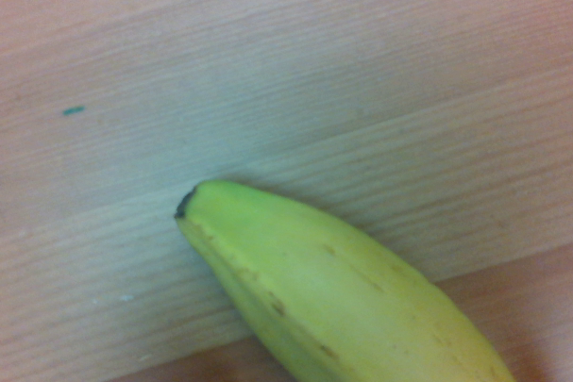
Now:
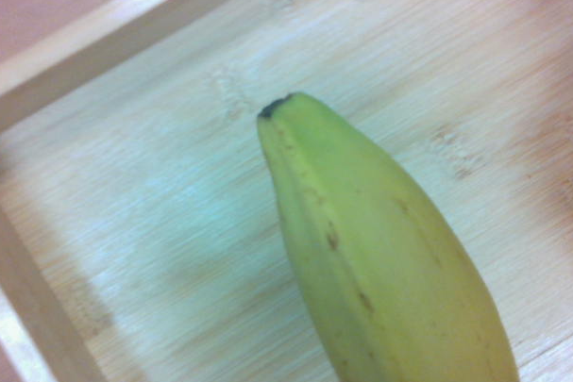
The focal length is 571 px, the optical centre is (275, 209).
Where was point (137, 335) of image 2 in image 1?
out of view
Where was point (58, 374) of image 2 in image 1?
out of view
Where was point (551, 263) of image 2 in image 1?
out of view
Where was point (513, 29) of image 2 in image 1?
out of view
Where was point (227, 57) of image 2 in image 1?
out of view
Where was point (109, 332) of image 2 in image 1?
out of view
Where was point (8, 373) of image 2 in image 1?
out of view
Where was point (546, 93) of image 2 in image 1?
out of view
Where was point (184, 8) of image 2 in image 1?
out of view
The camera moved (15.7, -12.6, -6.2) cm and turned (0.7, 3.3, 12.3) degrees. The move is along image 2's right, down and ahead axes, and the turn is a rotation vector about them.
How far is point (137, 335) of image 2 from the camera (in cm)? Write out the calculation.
Match in image 1: out of view, so can't triangulate
Depth: about 20.4 cm
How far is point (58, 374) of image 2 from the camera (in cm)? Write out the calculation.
Match in image 1: out of view, so can't triangulate
Depth: about 17.3 cm
